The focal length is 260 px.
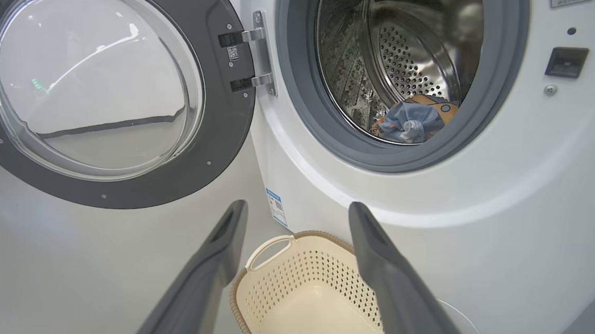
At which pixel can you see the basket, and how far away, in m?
(300, 281), 0.542 m

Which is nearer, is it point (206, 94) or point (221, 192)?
point (206, 94)

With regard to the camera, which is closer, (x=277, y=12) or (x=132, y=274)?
(x=277, y=12)

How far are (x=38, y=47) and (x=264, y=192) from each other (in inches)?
25.87

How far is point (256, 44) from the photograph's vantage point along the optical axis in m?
0.432

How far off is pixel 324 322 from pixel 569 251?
0.405m

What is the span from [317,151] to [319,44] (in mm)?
188

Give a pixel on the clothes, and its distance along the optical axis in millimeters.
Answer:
[409,120], 383 millimeters

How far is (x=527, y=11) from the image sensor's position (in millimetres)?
187

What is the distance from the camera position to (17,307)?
21.15 inches

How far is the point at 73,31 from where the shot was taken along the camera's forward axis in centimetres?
31.5

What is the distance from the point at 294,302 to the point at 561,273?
43.4 centimetres

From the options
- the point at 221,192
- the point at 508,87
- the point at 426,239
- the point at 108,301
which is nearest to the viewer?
the point at 508,87

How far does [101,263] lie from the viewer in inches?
25.95

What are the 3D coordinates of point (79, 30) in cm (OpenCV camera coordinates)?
(-28.9, -18.2, 31.7)

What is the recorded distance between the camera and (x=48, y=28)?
307 mm

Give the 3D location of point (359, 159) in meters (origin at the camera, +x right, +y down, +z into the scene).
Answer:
(0.096, -0.012, 0.393)

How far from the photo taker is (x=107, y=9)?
12.53 inches

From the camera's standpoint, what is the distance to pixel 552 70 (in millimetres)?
190
